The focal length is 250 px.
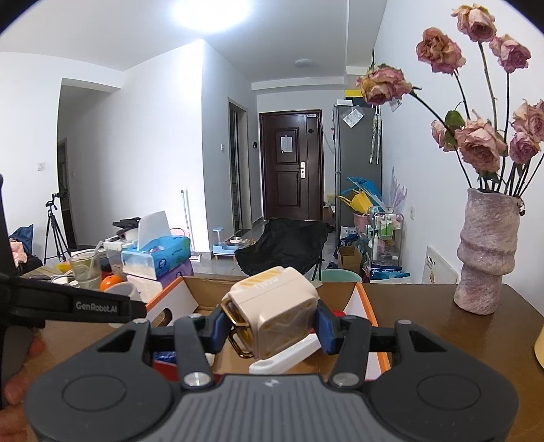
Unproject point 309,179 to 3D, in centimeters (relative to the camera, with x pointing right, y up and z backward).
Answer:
(67.3, 123.8, -460.6)

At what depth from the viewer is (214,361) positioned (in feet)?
1.093

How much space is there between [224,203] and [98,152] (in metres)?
2.163

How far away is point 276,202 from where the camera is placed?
16.017 ft

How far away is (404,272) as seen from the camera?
5.465ft

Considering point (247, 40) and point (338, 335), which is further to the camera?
point (247, 40)

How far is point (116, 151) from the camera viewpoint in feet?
9.366

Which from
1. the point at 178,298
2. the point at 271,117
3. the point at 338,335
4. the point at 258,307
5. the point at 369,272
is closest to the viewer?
the point at 338,335

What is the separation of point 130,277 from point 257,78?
4433 mm

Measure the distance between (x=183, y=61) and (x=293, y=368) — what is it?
10.872 ft

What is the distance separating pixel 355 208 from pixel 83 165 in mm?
4044

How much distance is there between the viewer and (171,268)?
0.501m

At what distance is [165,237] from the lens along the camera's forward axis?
20.70 inches

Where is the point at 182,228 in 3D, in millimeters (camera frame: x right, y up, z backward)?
(-1098, 209, -2940)

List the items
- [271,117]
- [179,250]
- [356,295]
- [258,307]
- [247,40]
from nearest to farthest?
[258,307]
[356,295]
[179,250]
[247,40]
[271,117]

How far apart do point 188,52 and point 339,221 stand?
2.837 metres

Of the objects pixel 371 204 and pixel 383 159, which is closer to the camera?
pixel 371 204

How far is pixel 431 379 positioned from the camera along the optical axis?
0.161 ft

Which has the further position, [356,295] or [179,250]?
[179,250]

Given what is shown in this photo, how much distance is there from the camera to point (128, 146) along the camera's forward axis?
9.159 feet

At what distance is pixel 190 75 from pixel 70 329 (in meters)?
2.994

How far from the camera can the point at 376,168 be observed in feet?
8.853

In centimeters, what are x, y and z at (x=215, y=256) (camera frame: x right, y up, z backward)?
(-70.0, -12.5, -301.5)
